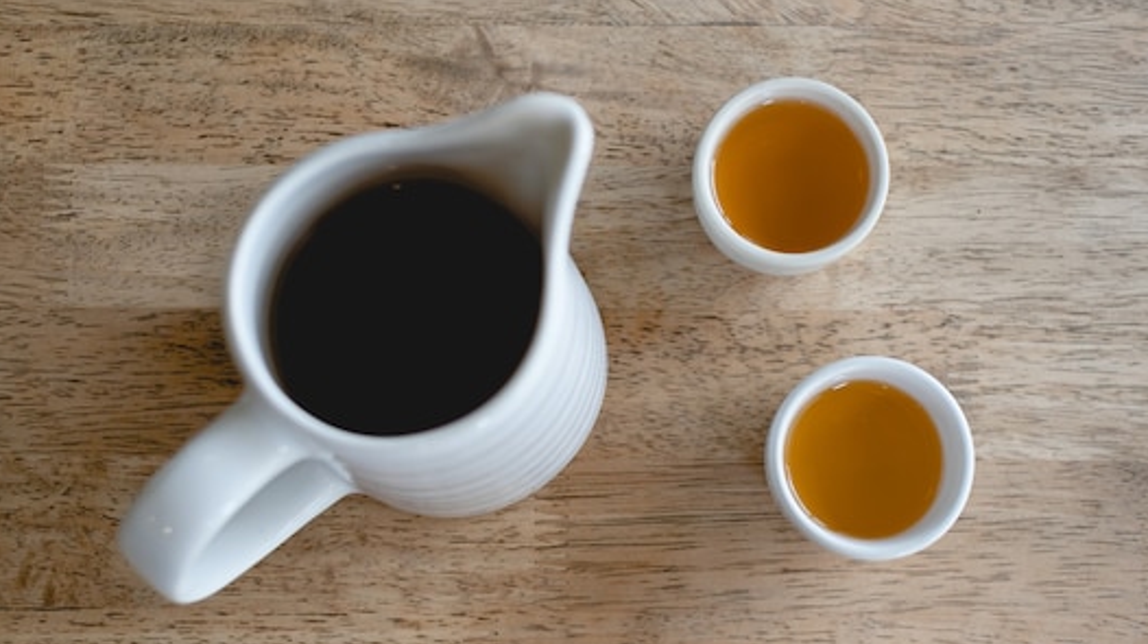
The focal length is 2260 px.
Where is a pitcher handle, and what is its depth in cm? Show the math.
Pixel: (225, 503)
Opposite edges: (136, 568), (304, 446)
Span in pixels = sqrt((304 - 136)^2 + (568 - 446)^2) = 208 px
Real span: about 4.6 cm
Distance = focal length * real span / span in pixels = 2260 * 4.6 / 208 = 50.0 cm
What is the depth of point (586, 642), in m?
0.602
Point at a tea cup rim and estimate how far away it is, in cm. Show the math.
Pixel: (946, 433)
Opposite edges: (773, 424), (970, 485)
Span in pixels = sqrt((970 - 773)^2 + (485 - 424)^2) = 206 px
Real span: about 5.3 cm
Distance = focal length * real span / span in pixels = 2260 * 5.3 / 206 = 58.1 cm
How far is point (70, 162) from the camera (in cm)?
61.7
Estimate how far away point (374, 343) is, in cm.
53.9
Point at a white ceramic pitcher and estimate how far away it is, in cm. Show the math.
Pixel: (398, 470)
Opposite edges: (162, 592), (590, 121)
Span in pixels = sqrt((590 - 162)^2 + (592 - 121)^2) = 636 px
Real span: about 14.6 cm
Distance = focal length * real span / span in pixels = 2260 * 14.6 / 636 = 51.9 cm
